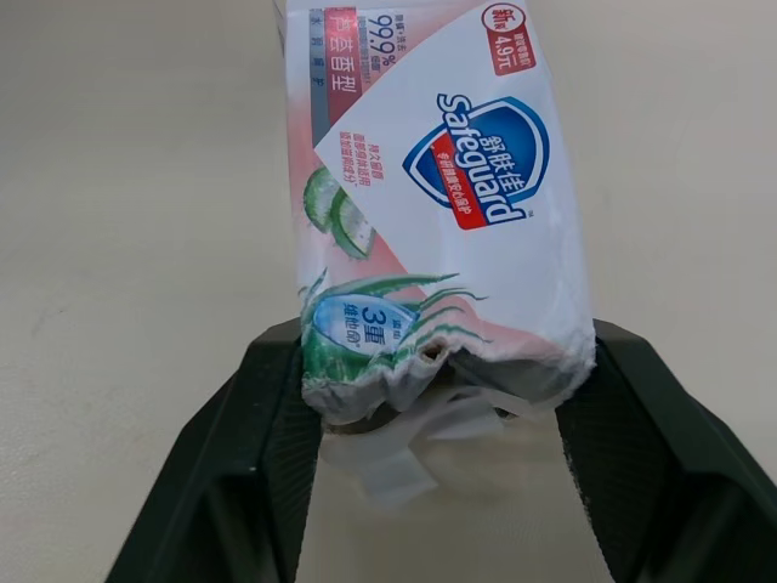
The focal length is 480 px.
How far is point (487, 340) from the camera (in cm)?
7.0
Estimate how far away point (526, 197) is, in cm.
8.6
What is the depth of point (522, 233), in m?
0.082
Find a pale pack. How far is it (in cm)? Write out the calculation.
Location: (441, 254)
Opposite edges: (294, 213), (574, 197)
Size in pixels = √((574 − 294)² + (213 − 197)²) = 280 px
True size ≈ 5.1 cm
Distance from the camera = focal length × true size / size in pixels = 480 × 5.1 / 280 = 8.7 cm
